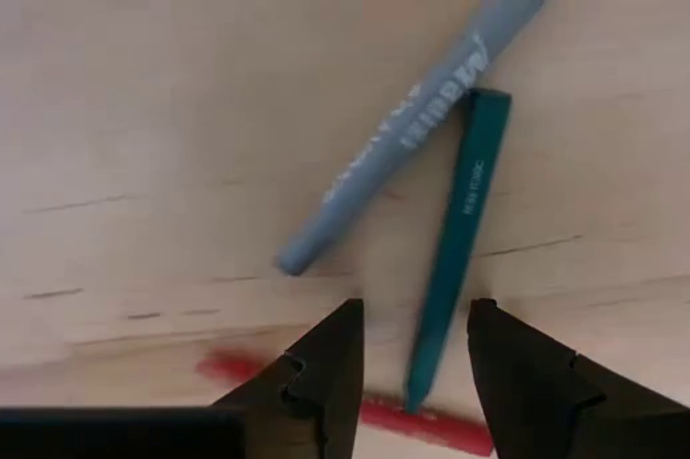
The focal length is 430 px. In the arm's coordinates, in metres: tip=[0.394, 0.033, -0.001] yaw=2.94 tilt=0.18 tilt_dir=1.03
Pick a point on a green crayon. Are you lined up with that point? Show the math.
Green crayon: pixel (457, 242)
Where the gripper would land: (421, 316)
Error right in the picture ~ 0.007 m
Error up in the picture ~ 0.022 m
Picture right, in the arm's axes = (cos(yaw), sin(yaw)) = (cos(2.94), sin(2.94)) = (-0.980, 0.200)
Picture up, in the arm's axes = (-sin(yaw), cos(yaw)) = (-0.200, -0.980)
Move = error right * picture right + error up * picture up = 0.007 * (-0.980, 0.200) + 0.022 * (-0.200, -0.980) = (-0.011, -0.020) m
New position = tip + move = (0.394, 0.033) + (-0.011, -0.020) = (0.383, 0.013) m
Distance to move = sqrt((-0.011)**2 + (-0.020)**2) = 0.023 m
Lined up (within 0.02 m)? 0.023 >= 0.02, so no
